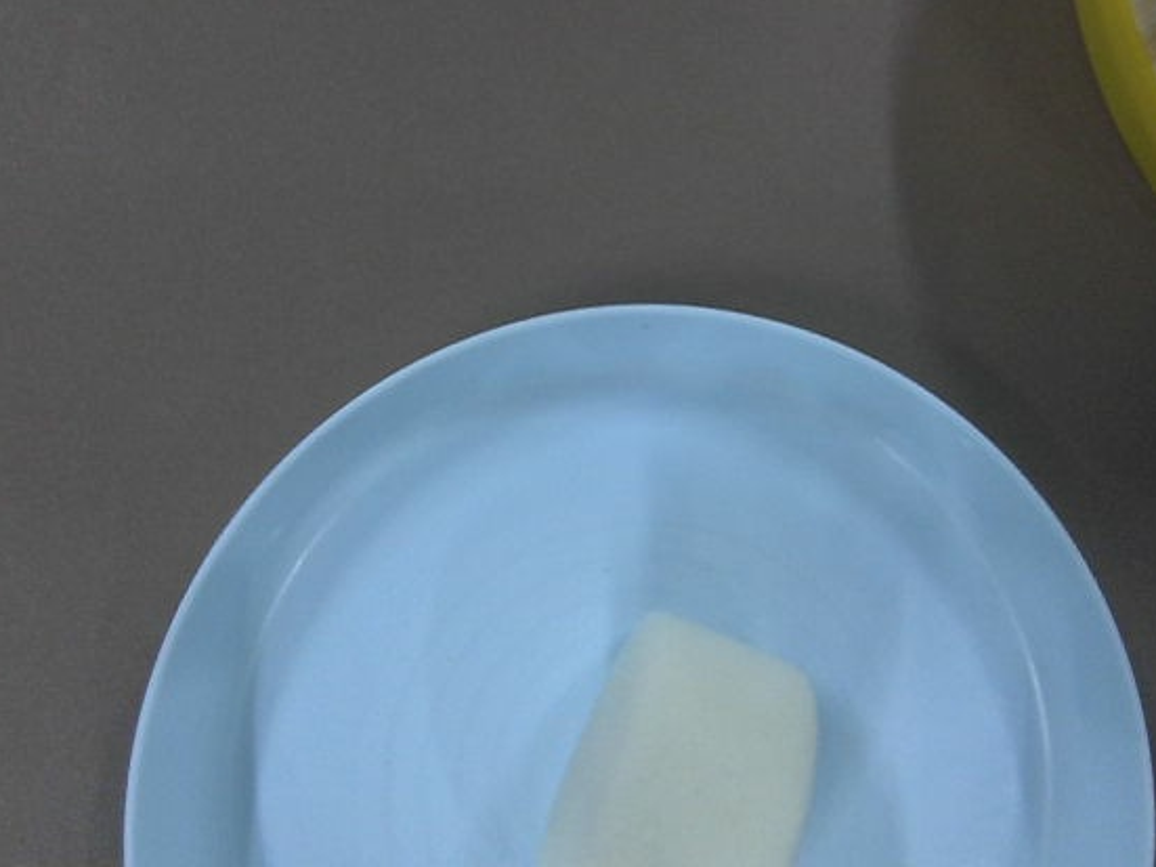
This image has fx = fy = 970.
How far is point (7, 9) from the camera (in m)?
0.207
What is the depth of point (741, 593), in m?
0.198
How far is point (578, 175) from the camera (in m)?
0.209
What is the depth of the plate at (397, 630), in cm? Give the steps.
Physical size ~ 16.5 cm
Edges: (191, 586), (1096, 586)
Size in pixels = 1096 - 191 = 905 px
Distance from the camera = focal length * physical size / size in pixels = 970 * 16.5 / 905 = 17.7 cm
